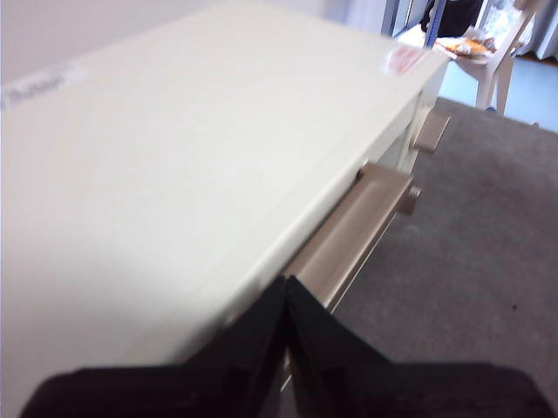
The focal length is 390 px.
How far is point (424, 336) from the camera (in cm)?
35.4
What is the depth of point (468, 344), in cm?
35.0
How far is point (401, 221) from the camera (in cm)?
45.7
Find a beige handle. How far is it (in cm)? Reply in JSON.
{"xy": [350, 236], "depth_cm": 18.0}
